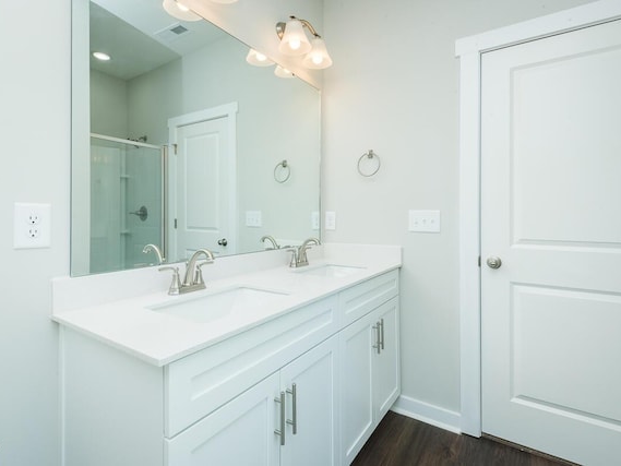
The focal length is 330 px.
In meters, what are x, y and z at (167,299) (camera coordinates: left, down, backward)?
(0.48, 0.22, -1.11)

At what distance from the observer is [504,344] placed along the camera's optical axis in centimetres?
163

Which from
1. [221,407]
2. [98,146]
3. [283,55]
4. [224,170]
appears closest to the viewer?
[221,407]

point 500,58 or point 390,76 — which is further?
point 390,76

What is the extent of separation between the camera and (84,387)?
0.89m

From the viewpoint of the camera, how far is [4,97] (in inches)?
35.0

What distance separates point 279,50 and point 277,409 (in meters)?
1.74

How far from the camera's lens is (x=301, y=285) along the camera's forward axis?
4.45 feet

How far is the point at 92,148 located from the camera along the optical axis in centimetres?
106

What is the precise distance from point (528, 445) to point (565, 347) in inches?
20.3

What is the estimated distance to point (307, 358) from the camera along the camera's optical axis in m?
1.12

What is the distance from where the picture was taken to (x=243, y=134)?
5.44ft

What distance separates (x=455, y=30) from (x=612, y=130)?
87 centimetres

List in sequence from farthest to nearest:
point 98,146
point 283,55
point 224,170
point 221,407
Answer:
point 283,55 → point 224,170 → point 98,146 → point 221,407

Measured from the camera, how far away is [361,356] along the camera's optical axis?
4.88ft

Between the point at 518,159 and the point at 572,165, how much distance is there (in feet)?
0.68

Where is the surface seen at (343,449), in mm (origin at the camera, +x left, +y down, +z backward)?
(-130, 859, -1324)

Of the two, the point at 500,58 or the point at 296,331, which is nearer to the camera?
the point at 296,331

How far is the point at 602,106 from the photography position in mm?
1418

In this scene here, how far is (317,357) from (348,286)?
312mm

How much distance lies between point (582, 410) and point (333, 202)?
5.23 ft

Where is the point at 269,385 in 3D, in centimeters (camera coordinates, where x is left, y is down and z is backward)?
(12, 44, -95)

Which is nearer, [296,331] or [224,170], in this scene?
[296,331]
